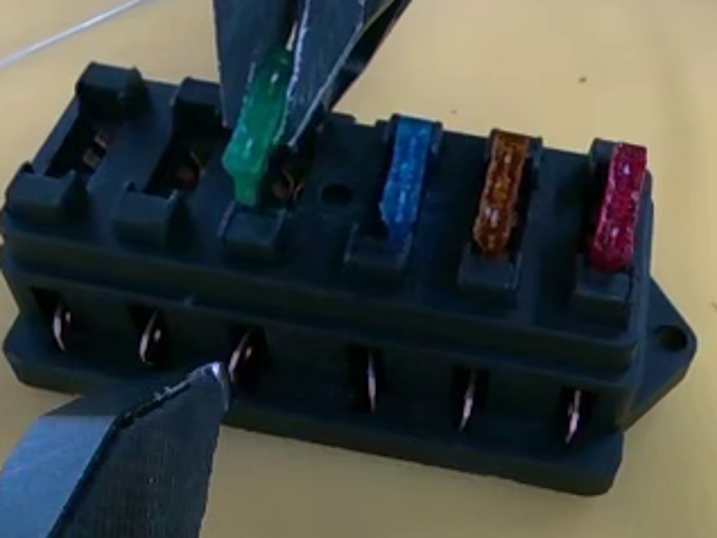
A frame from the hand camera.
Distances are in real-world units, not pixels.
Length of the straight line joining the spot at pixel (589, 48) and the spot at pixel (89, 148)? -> 0.113 m
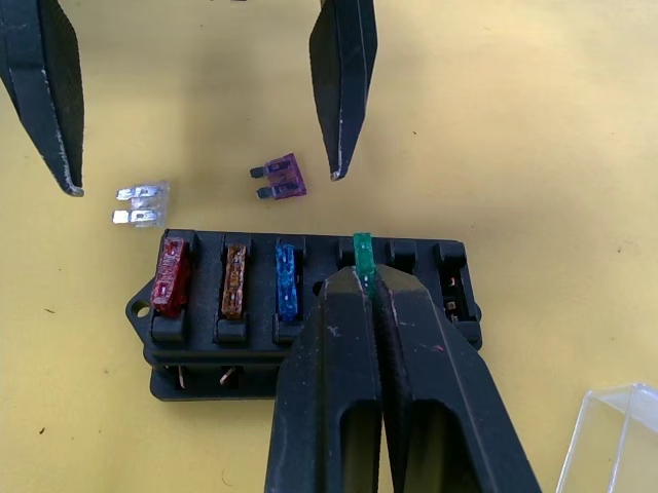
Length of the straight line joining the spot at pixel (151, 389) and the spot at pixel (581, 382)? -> 0.136 m
